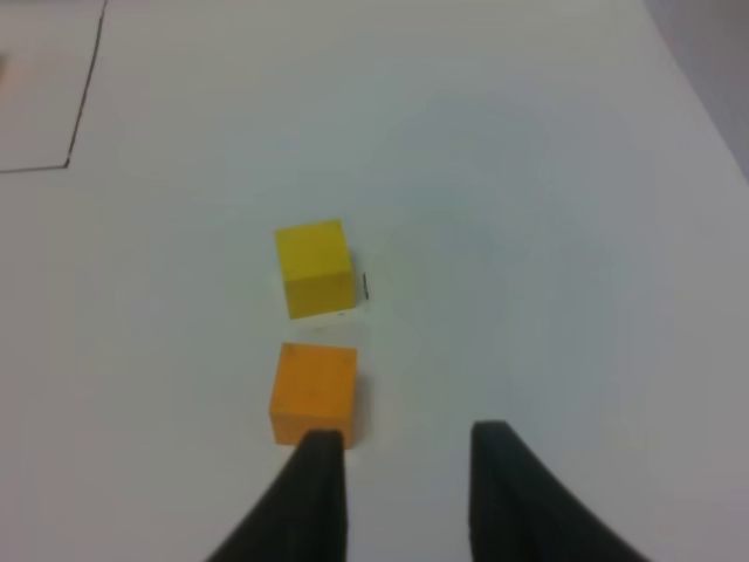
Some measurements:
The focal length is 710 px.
- Turn the image a quarter turn anticlockwise: which of the yellow cube at (313, 252) or the orange block at (316, 377) is then nearer the left-hand edge?
- the yellow cube
- If a loop walks image rows from top to bottom, which of the orange block at (316, 377) or the yellow cube at (313, 252) does it hit last?
- the orange block
